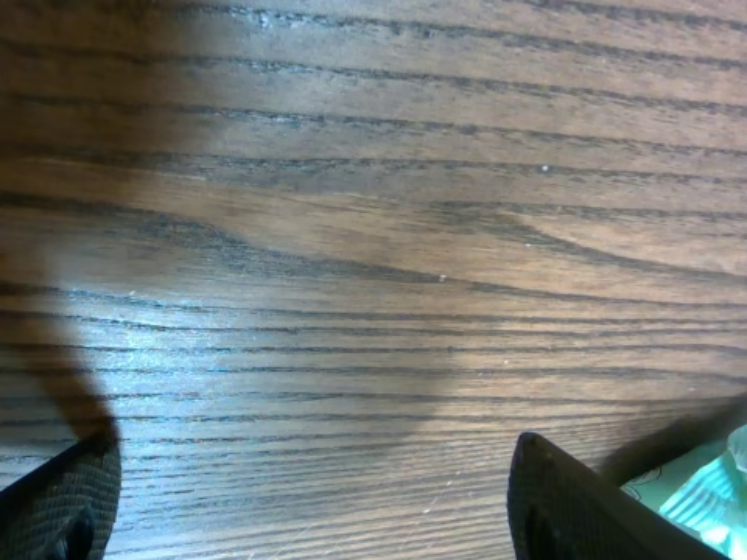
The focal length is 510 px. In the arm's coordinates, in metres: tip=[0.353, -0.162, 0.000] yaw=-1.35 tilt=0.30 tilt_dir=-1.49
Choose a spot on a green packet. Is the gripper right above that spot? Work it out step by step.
Green packet: pixel (725, 490)
Spot straight below the gripper: (281, 414)
Error right in the image ≈ 0.126 m
Error up in the image ≈ -0.046 m
Image right, in the arm's axes = (cos(yaw), sin(yaw)) = (cos(-1.35), sin(-1.35)) = (0.219, -0.976)
Image up, in the arm's axes = (-sin(yaw), cos(yaw)) = (0.976, 0.219)
Move = error right × image right + error up × image up = 0.126 × (0.219, -0.976) + (-0.046) × (0.976, 0.219) = (-0.017, -0.133) m
New position = tip + move = (0.353, -0.162) + (-0.017, -0.133) = (0.336, -0.295) m
Distance to move = √((-0.017)² + (-0.133)²) = 0.134 m
Lined up (within 0.02 m)? 0.134 ≥ 0.02, so no
